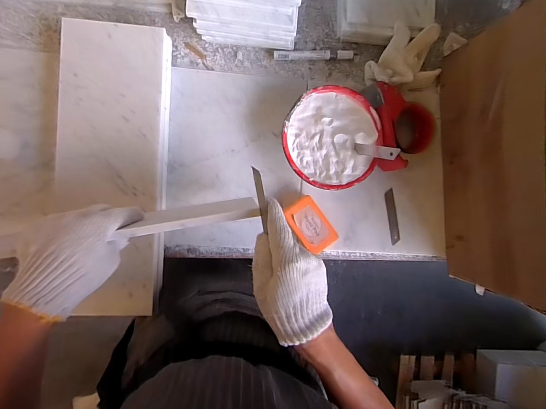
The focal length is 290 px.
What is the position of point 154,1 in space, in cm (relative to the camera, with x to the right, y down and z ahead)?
(-19.9, -34.2, 49.5)

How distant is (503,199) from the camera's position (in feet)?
1.367

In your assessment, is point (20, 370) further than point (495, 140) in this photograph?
No

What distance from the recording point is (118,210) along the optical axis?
33.0cm

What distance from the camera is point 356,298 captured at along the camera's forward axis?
1337mm

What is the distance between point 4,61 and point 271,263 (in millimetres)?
563

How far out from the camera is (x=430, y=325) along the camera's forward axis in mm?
1298

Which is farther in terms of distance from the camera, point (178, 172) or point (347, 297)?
point (347, 297)

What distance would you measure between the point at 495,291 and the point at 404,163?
0.785 ft

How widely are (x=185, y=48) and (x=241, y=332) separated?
0.472 meters

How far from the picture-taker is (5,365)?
0.831 feet

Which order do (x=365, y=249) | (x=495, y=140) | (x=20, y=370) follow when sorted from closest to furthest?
(x=20, y=370), (x=495, y=140), (x=365, y=249)

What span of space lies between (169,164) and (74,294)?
0.910 ft

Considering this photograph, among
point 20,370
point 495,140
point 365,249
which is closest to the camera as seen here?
point 20,370

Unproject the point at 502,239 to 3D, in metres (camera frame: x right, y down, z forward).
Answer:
(0.334, 0.051, 0.429)

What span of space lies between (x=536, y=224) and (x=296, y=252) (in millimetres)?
319

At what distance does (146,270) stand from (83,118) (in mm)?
252

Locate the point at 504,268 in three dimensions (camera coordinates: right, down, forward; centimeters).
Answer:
(33.8, 9.3, 43.1)

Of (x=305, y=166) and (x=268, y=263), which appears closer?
(x=268, y=263)

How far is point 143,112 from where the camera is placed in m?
0.465

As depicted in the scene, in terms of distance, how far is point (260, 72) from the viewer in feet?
1.746

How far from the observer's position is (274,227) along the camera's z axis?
0.309 metres

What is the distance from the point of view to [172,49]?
0.508 metres
